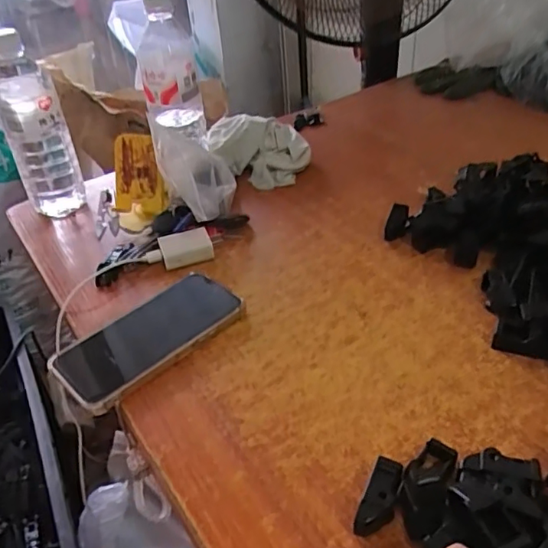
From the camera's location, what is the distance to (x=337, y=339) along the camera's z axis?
1.609 feet

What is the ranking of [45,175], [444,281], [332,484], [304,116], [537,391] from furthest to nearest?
1. [304,116]
2. [45,175]
3. [444,281]
4. [537,391]
5. [332,484]

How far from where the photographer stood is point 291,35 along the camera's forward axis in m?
1.440

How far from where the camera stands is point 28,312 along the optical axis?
1250 millimetres

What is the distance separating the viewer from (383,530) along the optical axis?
351 millimetres

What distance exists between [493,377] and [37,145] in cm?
53.3

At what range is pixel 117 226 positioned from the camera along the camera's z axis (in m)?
0.674

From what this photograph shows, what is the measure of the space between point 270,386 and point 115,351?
162mm

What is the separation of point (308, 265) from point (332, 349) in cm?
11.7

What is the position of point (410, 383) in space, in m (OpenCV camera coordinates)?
(0.108, 0.087, 0.444)

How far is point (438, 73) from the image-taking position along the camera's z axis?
3.100 ft

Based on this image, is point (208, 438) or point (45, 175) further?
point (45, 175)

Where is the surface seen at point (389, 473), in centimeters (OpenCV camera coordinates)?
(7.4, 12.8, 35.9)

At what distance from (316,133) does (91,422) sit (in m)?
0.750

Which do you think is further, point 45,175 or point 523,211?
point 45,175

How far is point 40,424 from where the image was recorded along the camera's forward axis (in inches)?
31.65

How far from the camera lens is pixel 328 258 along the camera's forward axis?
0.581 meters

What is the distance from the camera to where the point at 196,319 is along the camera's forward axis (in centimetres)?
53.4

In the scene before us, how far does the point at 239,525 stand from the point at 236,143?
19.31 inches

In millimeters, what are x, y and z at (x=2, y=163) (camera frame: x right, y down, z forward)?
(-553, -225, 1139)

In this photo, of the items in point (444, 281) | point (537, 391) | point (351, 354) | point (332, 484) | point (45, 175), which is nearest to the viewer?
point (332, 484)

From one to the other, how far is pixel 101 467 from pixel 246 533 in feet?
2.719

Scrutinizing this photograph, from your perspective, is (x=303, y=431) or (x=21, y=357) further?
(x=21, y=357)
